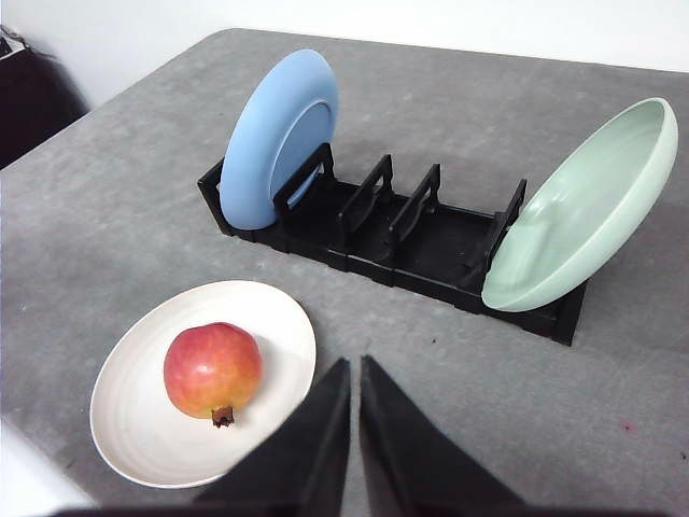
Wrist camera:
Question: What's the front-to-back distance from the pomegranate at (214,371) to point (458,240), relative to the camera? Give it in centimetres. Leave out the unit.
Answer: 13.2

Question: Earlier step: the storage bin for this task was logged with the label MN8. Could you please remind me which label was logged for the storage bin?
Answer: The label was MN8.

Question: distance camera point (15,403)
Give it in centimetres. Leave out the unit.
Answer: 47.0

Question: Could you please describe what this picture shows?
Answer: A gray tabletop holds a black rack with a blue plate and a pale green dish in it, and a white plate with a red fruit on it sits nearby, with dark gripper fingers at the bottom edge.

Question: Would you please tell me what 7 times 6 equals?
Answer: Seven times six equals 42.

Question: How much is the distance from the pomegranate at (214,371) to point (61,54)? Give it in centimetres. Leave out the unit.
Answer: 155.8

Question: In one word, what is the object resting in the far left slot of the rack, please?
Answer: Plate

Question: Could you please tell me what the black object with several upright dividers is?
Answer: It is a dish rack.

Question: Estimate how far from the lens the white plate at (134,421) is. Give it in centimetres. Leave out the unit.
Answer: 42.2

